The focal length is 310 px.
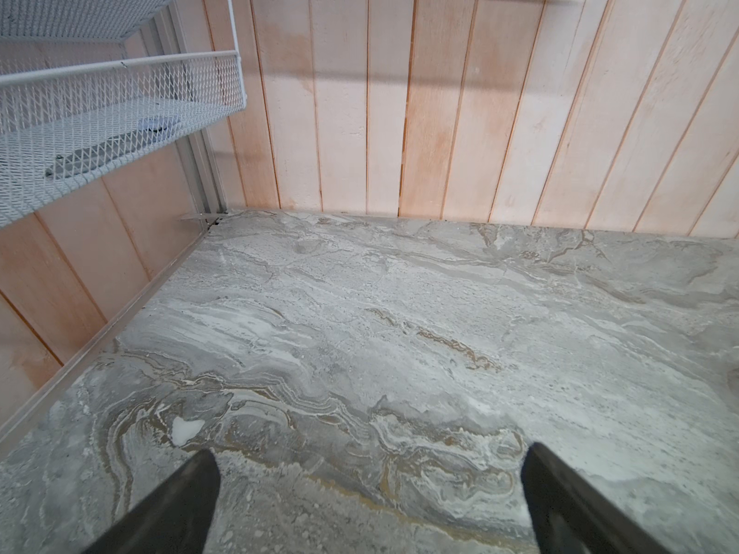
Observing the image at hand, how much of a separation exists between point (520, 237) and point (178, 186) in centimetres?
46.5

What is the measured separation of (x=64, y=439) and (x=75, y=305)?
0.16 metres

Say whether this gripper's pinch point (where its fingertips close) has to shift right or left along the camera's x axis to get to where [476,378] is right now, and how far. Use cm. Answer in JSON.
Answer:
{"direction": "right", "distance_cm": 8.3}

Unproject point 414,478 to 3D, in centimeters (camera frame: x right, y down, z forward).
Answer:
(2.7, 11.3, 18.4)

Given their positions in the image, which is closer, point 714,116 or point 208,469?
point 208,469

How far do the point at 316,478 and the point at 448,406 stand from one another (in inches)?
3.89

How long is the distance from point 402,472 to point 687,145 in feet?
1.70

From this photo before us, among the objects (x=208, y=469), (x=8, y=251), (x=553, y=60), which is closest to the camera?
(x=208, y=469)

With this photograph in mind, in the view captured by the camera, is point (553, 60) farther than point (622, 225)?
No

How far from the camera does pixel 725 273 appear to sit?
13.80 inches

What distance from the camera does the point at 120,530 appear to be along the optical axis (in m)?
0.06

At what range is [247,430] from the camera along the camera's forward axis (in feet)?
0.67

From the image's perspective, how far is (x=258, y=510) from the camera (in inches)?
6.69

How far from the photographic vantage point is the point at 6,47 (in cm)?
21.9

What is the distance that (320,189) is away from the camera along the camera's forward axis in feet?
1.56

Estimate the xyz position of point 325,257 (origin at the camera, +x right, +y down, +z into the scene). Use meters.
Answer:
(-0.052, -0.020, 0.361)

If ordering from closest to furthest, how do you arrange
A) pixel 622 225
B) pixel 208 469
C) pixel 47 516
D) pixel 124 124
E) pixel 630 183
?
1. pixel 208 469
2. pixel 47 516
3. pixel 124 124
4. pixel 630 183
5. pixel 622 225

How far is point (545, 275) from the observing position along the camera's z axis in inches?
13.40

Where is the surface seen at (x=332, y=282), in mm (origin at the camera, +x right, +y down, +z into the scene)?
(-39, 6, 326)

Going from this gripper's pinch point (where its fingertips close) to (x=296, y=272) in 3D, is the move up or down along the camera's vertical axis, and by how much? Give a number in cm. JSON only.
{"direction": "up", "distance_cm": 5.7}

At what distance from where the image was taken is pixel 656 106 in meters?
0.38

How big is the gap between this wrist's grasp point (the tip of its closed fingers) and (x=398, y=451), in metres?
0.12

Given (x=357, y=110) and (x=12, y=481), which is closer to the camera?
(x=12, y=481)

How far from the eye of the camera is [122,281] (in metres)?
0.36

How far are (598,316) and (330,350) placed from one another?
0.25 metres

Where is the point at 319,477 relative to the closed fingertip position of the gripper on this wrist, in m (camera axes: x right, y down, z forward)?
(-0.029, 0.059, 0.091)

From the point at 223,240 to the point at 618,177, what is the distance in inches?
20.83
